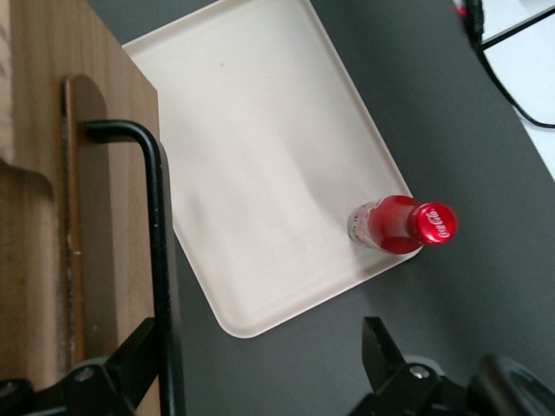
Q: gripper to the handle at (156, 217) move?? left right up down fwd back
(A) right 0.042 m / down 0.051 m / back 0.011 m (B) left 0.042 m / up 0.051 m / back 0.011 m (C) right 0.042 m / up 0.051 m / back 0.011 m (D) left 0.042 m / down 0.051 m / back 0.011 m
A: B
